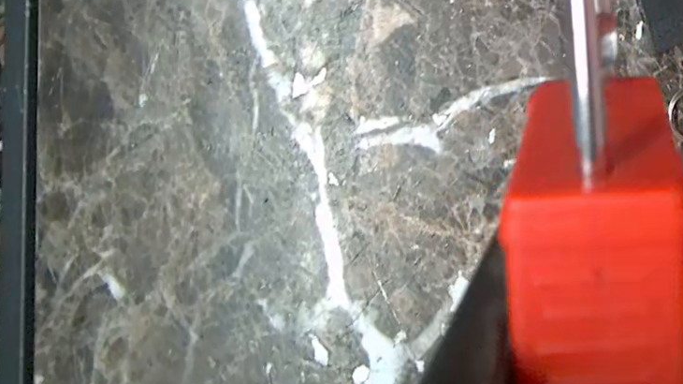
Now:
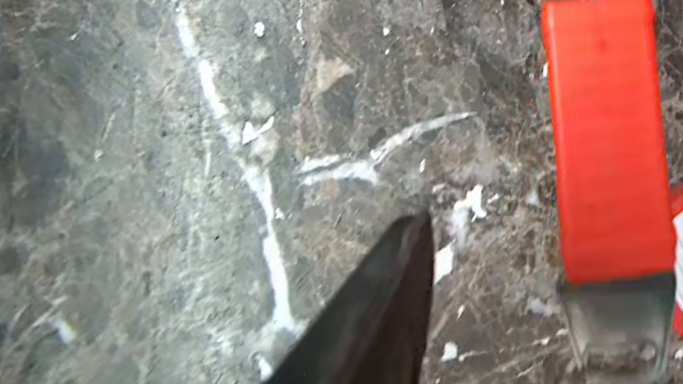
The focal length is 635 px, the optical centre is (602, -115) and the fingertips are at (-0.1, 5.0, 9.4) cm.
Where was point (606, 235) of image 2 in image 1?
out of view
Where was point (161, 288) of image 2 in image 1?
[209, 251]
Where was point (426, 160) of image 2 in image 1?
[496, 130]
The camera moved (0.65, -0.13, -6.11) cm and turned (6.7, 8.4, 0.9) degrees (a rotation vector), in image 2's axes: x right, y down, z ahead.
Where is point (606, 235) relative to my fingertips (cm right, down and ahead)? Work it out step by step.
In image 1: out of view, so can't triangulate
Depth by eye ~ 11.0 cm
Right of the camera ~ 0.1 cm
Down from the camera ~ 5.7 cm
Offset = (right, down, depth) - fingertips = (0.1, 5.7, 11.0) - (-0.1, 5.0, 9.4) = (0.2, 0.7, 1.6) cm
If I closed now, would that point be between the fingertips? maybe
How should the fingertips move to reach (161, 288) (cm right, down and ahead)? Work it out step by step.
In image 1: (209, 251)
Lens distortion: small
Without the rotation = (209, 251) rotated by (-6.7, -8.4, -0.9) degrees = (30, 419)
Shift in x = 30 - 161 = -131 px
Pixels from centre = 30 - 602 = -572 px
Depth = (focal length * move right - pixels from centre * move ahead) / shift = (635 * 0.65 - (-572) * (-6.11)) / (-131) = (412.75 - 3494.92) / (-131) = -3082.17 / (-131) = 23.5 cm
Right of the camera ~ -16.4 cm
Down from the camera ~ 14.0 cm
Offset = (right, down, depth) - fingertips = (-16.4, 14.0, 23.5) - (-0.1, 5.0, 9.4) = (-16.3, 9.0, 14.1) cm
If I closed now, would that point be between the fingertips? no
